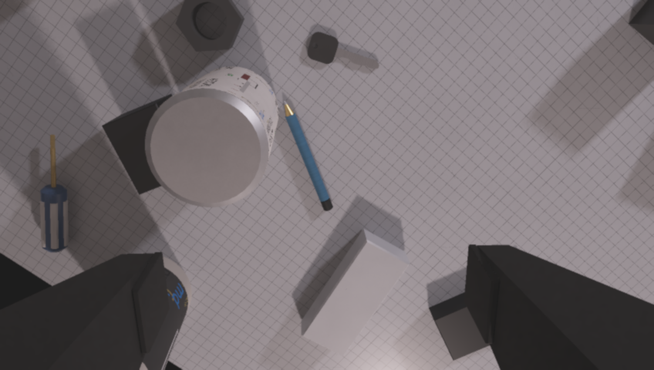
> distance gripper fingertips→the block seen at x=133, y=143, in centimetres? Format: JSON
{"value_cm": 26.6}
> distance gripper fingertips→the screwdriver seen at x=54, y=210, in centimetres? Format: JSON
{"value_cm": 33.4}
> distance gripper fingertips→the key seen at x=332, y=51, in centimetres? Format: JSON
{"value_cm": 28.0}
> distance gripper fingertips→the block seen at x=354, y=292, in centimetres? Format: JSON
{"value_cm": 30.0}
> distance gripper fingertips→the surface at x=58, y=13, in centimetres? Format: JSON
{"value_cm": 33.6}
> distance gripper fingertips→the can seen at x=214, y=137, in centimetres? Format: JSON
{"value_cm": 16.7}
